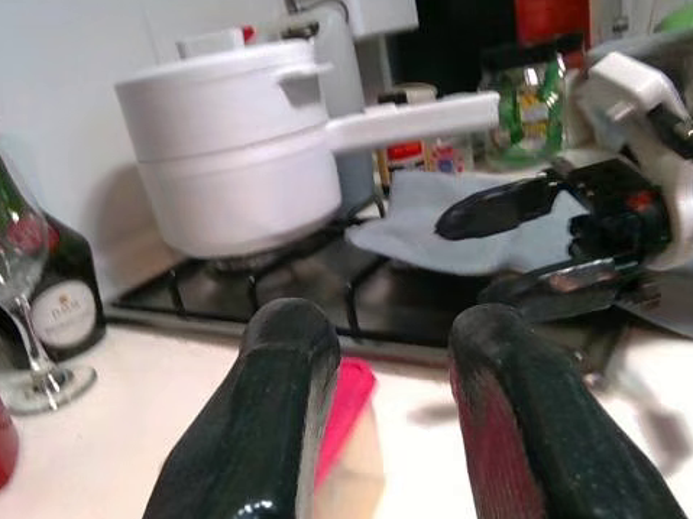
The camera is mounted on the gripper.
which is nearer, the box at x=345, y=445 or point x=214, y=65
Return JSON.
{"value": "box at x=345, y=445"}
Work out whether point x=277, y=372 or point x=596, y=353 is the more distant one. Return JSON.
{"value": "point x=596, y=353"}
If I'm looking through this camera, how far away is point x=180, y=138 in metres? Return JSON.
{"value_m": 0.498}
